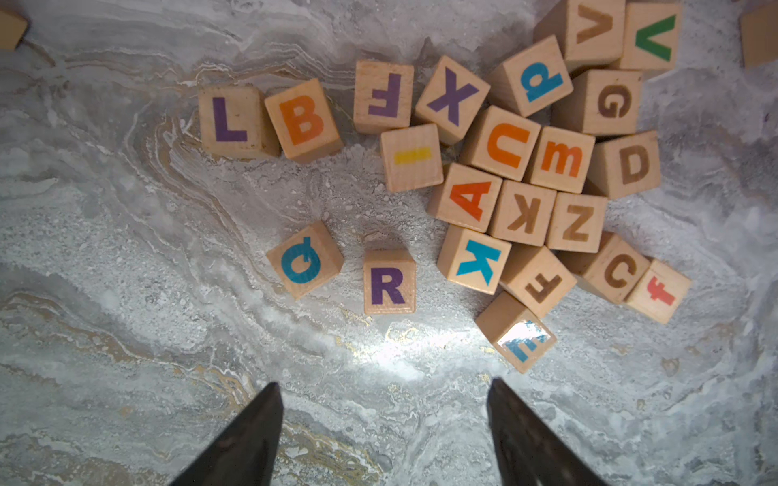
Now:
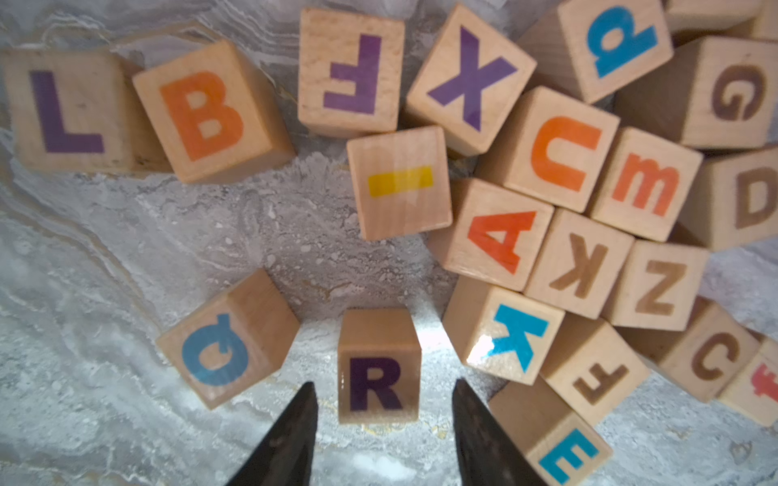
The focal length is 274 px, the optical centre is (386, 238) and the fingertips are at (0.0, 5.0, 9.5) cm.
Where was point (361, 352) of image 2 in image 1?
[378, 264]
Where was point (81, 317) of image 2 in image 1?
[202, 254]
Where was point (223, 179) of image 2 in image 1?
[306, 158]
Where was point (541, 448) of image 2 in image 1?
[507, 336]
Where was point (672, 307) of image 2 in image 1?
[587, 236]
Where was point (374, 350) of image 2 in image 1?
[386, 263]
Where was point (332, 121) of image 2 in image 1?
[373, 121]
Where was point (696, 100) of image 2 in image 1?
[588, 106]
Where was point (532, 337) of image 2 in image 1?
[491, 261]
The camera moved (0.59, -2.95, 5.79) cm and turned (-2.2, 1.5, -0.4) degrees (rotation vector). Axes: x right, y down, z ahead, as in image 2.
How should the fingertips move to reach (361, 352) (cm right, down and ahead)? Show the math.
In image 1: (378, 264)
Lens distortion: small
Corrected for the turn = (378, 264) rotated by (2.2, -1.5, 0.4) degrees = (371, 253)
Shift in y = 253 - 352 = -99 px
Pixels from centre = 253 - 238 = 15 px
Depth = (focal length × move down - pixels from centre × move ahead) / shift = (274 × (-2.95) - 15 × 5.79) / (-99) = (-808.3 - 86.85) / (-99) = -895.15 / (-99) = 9.0 cm
Right of the camera ≈ -0.8 cm
Down from the camera ≈ 3.5 cm
From the fingertips = (right, down, depth) - fingertips = (-0.8, 3.5, 9.0) - (0.0, 5.0, 9.5) = (-0.8, -1.5, -0.5) cm
Between the fingers? maybe
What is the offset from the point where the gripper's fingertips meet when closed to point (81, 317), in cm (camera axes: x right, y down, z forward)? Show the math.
In image 1: (202, 254)
Lens distortion: small
Corrected for the turn = (202, 254) rotated by (2.2, -1.5, 0.4) degrees = (192, 242)
Shift in x = 192 - 81 = 111 px
Pixels from centre = 192 - 386 = -194 px
Depth = (focal length × move right - pixels from centre × move ahead) / shift = (274 × 0.59 - (-194) × 5.79) / 111 = (161.66 - (-1123.26)) / 111 = 1284.92 / 111 = 11.6 cm
Right of the camera ≈ -13.0 cm
Down from the camera ≈ 3.1 cm
From the fingertips = (right, down, depth) - fingertips = (-13.0, 3.1, 11.6) - (0.0, 5.0, 9.5) = (-13.0, -1.9, 2.1) cm
Between the fingers? no
